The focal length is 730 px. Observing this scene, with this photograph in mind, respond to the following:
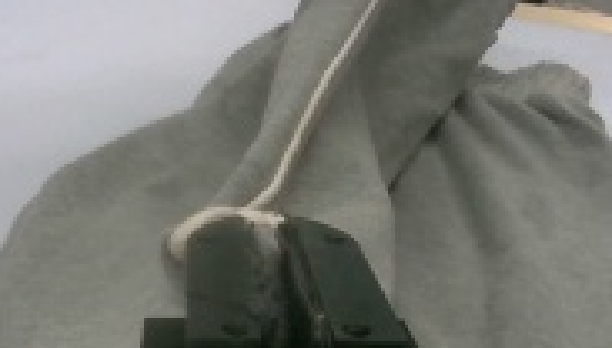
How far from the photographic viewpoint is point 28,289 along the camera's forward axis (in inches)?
10.39

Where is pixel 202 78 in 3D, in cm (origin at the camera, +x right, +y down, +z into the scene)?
(-6.1, -5.5, 42.4)

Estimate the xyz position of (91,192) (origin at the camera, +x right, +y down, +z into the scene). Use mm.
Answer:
(-95, 8, 315)

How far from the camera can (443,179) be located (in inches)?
13.07

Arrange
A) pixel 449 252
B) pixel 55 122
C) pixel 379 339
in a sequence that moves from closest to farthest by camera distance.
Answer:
1. pixel 379 339
2. pixel 449 252
3. pixel 55 122

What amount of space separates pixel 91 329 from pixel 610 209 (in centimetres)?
21.5

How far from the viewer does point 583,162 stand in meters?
0.34

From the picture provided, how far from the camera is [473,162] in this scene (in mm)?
336

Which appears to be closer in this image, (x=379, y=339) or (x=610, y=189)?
(x=379, y=339)

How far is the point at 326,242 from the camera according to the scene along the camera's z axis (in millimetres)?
106

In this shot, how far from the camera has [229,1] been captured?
0.52 metres

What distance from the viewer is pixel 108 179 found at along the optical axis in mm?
322

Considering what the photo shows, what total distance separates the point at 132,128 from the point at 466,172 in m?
0.17

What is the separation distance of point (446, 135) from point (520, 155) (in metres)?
0.03

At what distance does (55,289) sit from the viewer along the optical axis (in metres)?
0.26

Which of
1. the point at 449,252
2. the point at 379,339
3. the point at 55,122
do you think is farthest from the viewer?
the point at 55,122

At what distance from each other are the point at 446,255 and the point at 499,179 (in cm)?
5.7

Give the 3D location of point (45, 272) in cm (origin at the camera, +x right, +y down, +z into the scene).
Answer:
(-10.2, 3.8, 27.2)

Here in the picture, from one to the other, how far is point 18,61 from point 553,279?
1.096 feet

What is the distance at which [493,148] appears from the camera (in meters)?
0.35

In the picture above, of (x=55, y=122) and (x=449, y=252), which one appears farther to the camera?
(x=55, y=122)

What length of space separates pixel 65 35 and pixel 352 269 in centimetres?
43.0
